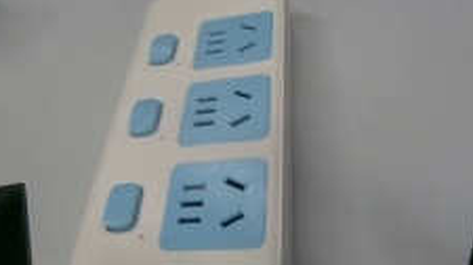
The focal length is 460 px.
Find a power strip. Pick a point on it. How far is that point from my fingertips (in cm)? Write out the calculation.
Where the fingertips would meet: at (237, 190), depth ≈ 11.2 cm
Power strip: at (181, 255), depth ≈ 14.2 cm
Ahead = object depth − fingertip depth = 14.2 − 11.2 = 3.0 cm
Right of the fingertips ≈ -1.5 cm
Down from the fingertips ≈ 2.2 cm
Total distance = √(ahead² + right² + down²) = √(3.0² + (-1.5)² + 2.2²) = 4.0 cm
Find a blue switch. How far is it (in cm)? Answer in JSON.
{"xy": [162, 51], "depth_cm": 20.8}
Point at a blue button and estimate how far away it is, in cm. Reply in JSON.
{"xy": [125, 196], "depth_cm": 16.3}
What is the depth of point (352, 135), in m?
0.188
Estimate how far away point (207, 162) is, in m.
0.161
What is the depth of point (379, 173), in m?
0.173
